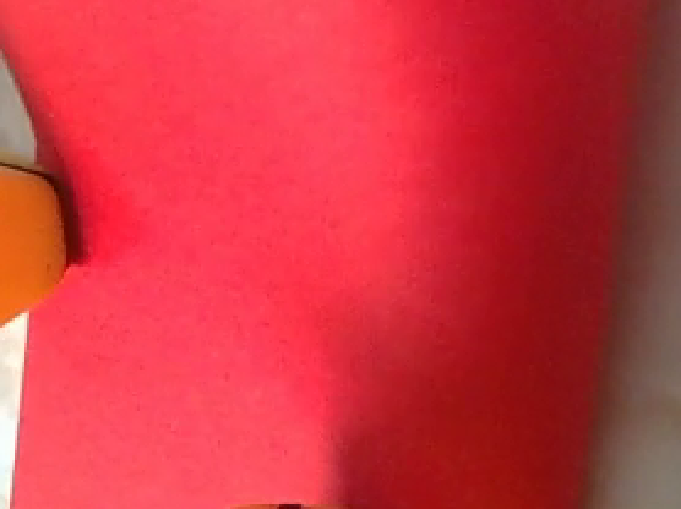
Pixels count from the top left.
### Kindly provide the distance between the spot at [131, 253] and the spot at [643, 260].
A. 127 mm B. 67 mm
B

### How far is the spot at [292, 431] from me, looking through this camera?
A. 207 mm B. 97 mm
B

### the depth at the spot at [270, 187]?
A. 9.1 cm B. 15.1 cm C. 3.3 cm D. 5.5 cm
A

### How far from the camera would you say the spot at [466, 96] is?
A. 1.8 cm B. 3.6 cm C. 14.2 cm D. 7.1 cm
D

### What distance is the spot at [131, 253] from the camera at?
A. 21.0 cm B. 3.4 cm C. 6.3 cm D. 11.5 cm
D

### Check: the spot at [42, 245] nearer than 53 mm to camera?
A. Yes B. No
B

